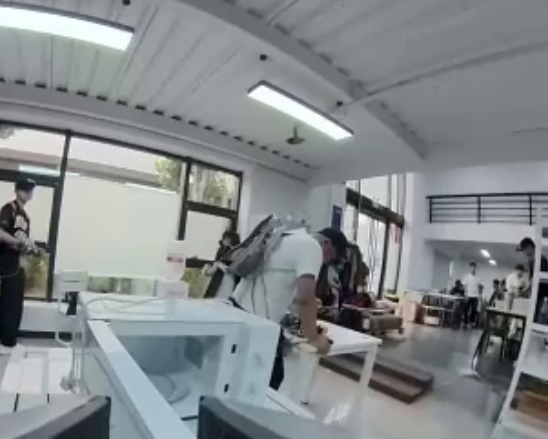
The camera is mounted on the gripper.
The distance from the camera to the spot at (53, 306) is 2.21 m.
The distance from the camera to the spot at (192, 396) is 0.57 m.
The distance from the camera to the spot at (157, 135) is 3.28 m.
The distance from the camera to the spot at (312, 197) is 5.06 m.
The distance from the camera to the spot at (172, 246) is 3.05 m.
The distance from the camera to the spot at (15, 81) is 1.99 m.
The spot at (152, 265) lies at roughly 3.37 m from the camera.
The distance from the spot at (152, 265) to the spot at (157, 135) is 1.71 m.
